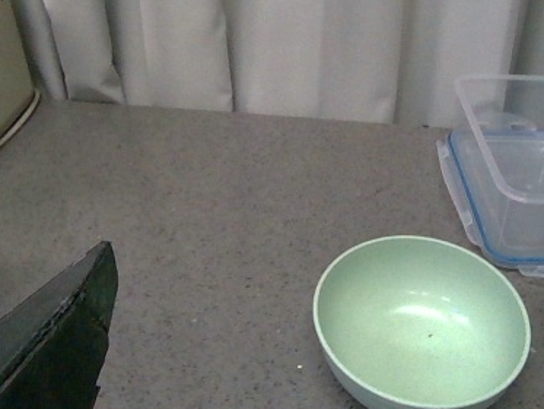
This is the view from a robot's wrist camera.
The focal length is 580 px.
The green bowl less wide than 30cm? (yes/no) -> Yes
I want to know how far the green bowl is from the camera. Roughly is fine. Reply in plain English. -> Around 42cm.
